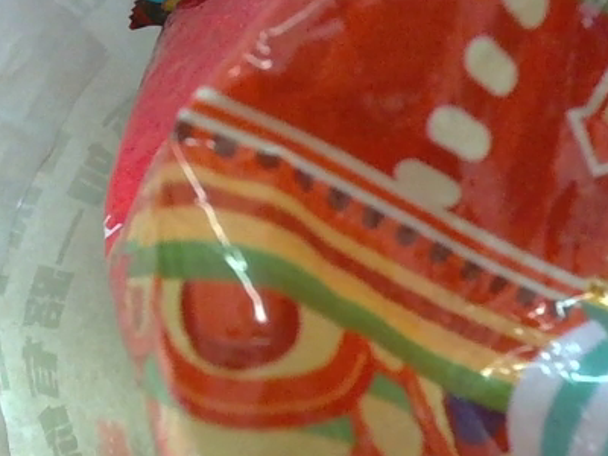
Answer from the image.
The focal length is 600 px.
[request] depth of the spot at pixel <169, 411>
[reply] Approximately 1.6in
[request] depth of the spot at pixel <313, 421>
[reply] Approximately 1.6in
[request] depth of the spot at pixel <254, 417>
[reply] Approximately 1.6in
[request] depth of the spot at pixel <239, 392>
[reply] Approximately 1.6in
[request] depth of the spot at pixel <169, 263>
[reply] Approximately 1.7in
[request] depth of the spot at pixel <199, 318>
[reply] Approximately 1.7in
